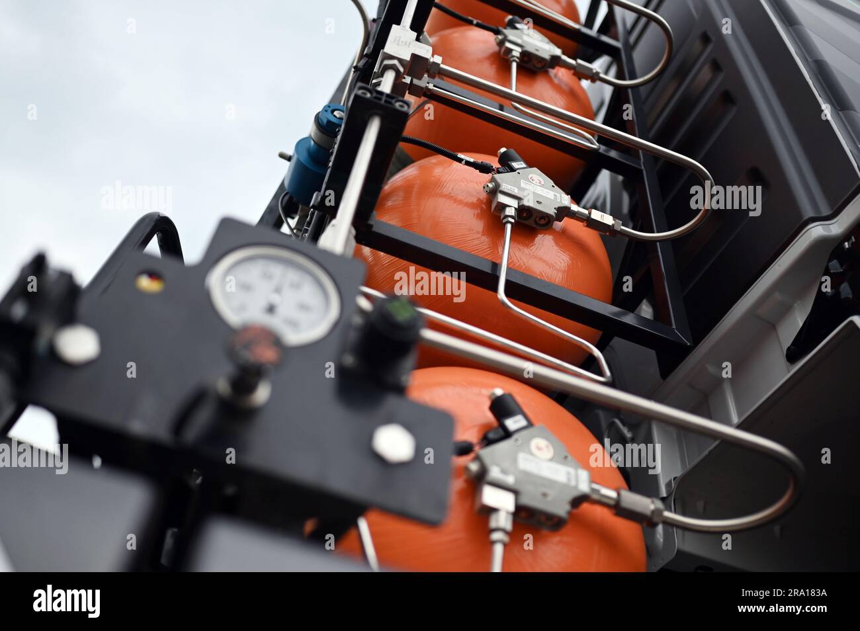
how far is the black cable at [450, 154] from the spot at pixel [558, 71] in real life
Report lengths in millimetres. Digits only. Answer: 509
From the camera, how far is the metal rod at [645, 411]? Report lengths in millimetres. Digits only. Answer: 1063
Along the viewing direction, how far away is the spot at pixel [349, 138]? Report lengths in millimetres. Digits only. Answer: 1296
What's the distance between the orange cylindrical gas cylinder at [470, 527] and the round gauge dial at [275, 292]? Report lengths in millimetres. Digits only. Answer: 317
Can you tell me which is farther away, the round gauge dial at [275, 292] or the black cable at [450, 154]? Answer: black cable
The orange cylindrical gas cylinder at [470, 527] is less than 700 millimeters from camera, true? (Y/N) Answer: N
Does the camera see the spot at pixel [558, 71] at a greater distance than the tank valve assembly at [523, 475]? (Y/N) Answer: Y
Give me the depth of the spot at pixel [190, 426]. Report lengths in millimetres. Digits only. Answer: 895
